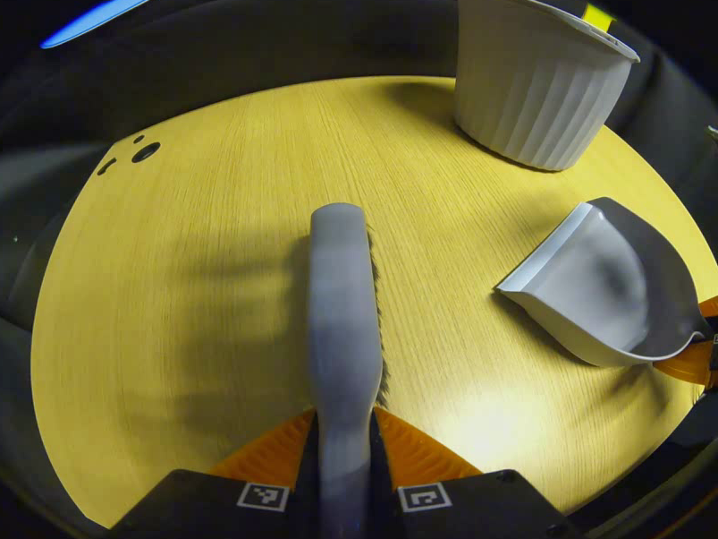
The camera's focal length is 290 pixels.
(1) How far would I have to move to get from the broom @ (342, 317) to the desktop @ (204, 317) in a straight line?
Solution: 0.113 metres.
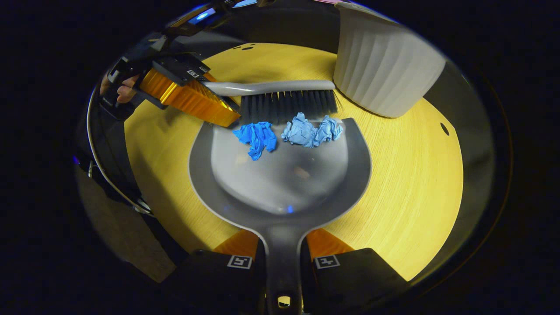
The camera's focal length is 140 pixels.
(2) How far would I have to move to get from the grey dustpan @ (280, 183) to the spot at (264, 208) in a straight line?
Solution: 0.036 metres.
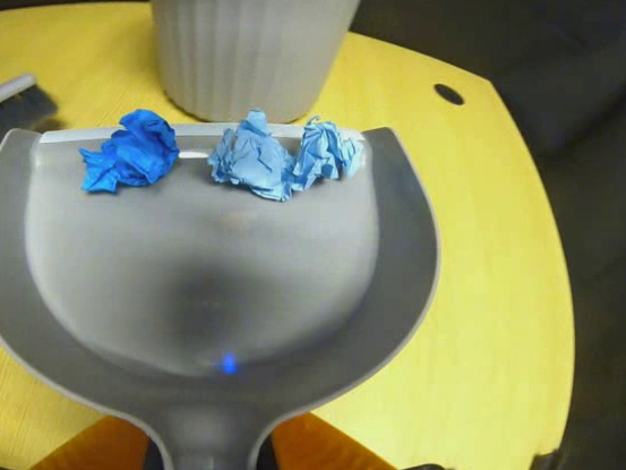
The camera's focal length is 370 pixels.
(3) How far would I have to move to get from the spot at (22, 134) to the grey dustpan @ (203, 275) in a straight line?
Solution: 0.124 metres.
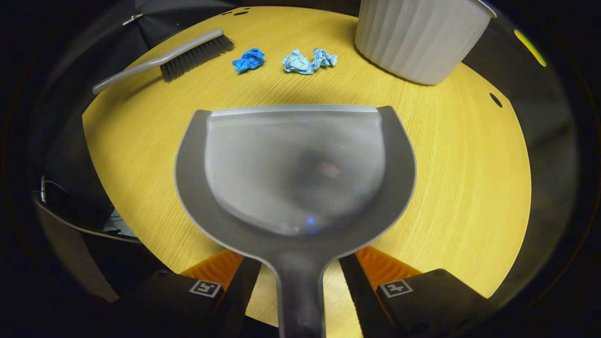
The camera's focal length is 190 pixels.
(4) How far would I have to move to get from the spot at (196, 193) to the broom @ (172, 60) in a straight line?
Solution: 0.274 metres.
